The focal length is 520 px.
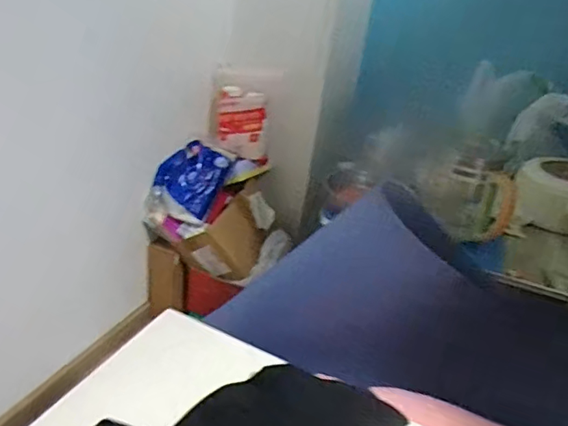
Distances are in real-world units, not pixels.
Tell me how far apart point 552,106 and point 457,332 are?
60.6 cm

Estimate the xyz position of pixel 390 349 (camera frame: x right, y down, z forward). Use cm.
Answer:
(21.0, 27.0, 103.5)

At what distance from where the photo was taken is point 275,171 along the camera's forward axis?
145.5cm

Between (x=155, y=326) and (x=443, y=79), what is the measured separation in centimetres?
102.4

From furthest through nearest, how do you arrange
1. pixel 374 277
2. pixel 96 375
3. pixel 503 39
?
pixel 503 39 > pixel 374 277 > pixel 96 375

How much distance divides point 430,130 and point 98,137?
86.4 cm

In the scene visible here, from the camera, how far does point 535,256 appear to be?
1144 millimetres

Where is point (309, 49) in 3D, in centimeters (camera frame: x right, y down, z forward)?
(6.5, -42.4, 134.2)

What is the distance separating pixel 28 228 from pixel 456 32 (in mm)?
1167

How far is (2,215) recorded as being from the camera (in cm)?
70.8

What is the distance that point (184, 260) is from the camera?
1364 mm

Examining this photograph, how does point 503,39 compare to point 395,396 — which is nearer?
point 395,396

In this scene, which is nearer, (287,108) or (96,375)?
(96,375)

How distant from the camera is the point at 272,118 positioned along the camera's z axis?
1416mm

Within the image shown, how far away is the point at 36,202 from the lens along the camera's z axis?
0.77 meters

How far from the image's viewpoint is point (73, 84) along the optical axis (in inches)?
28.56

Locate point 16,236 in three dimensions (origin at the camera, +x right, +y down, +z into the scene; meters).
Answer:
(-0.416, 0.037, 0.779)

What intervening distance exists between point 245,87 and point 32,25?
84.1 centimetres

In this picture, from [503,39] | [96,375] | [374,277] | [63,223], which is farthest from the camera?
[503,39]

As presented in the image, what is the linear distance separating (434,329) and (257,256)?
0.55 m

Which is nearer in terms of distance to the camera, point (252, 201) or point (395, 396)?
point (395, 396)

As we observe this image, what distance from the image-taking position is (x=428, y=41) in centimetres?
144.3

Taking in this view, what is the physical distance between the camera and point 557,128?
127.2cm
